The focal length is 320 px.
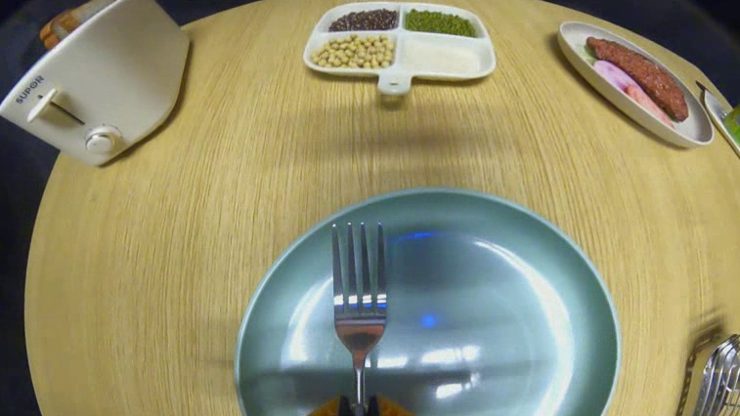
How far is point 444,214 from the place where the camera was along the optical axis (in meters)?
0.173

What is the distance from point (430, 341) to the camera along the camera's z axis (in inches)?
6.29

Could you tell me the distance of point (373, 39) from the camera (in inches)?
10.21

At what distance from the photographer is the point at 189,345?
174 mm

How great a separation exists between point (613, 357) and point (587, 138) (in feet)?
0.620

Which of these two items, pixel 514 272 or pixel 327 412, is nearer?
pixel 327 412

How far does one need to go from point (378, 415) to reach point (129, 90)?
0.310m

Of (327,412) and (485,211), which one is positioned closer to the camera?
(327,412)

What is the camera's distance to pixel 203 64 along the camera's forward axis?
305 millimetres

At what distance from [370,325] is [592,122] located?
259 mm

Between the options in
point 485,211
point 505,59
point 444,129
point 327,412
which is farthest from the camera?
point 505,59

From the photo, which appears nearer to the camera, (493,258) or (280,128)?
(493,258)

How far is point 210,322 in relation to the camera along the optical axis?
17.9cm

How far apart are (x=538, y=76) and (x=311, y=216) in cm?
24.8

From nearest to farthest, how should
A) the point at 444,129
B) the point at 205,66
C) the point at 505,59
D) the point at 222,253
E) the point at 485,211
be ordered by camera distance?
the point at 485,211 → the point at 222,253 → the point at 444,129 → the point at 505,59 → the point at 205,66

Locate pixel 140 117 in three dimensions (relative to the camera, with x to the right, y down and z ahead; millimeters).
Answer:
(-198, -106, 222)

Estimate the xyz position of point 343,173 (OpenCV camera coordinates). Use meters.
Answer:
(-0.018, -0.028, 0.217)

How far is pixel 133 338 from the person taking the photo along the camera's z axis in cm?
17.7

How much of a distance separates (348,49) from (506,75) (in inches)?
5.50

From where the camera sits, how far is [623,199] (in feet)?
0.624

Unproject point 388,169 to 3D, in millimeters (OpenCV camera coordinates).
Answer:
(12, -30, 215)

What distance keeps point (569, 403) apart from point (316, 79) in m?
0.334

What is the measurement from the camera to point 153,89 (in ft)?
0.729
